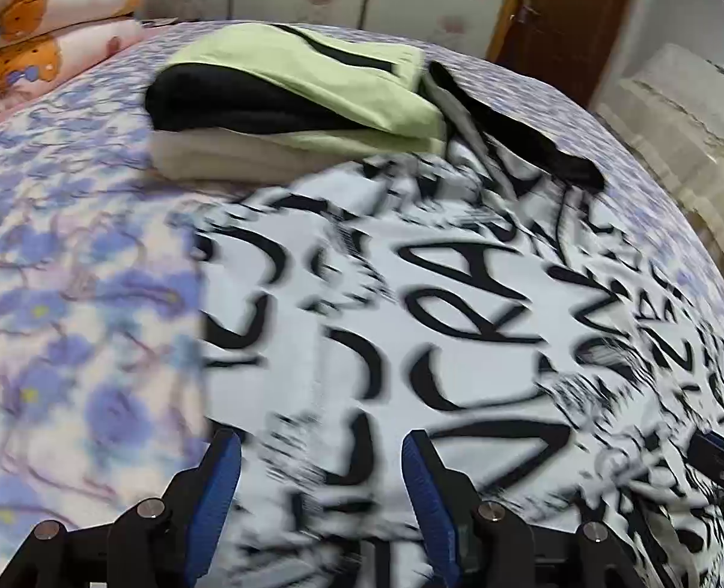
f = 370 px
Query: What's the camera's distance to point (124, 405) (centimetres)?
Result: 17.1 centimetres.
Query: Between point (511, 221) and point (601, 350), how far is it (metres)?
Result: 0.156 metres.
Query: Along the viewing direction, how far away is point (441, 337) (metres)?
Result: 0.229 metres.
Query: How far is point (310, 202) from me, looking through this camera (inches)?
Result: 11.0 inches.
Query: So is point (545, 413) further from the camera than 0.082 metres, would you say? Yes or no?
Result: Yes.
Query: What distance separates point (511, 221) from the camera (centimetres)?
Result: 34.6 centimetres.
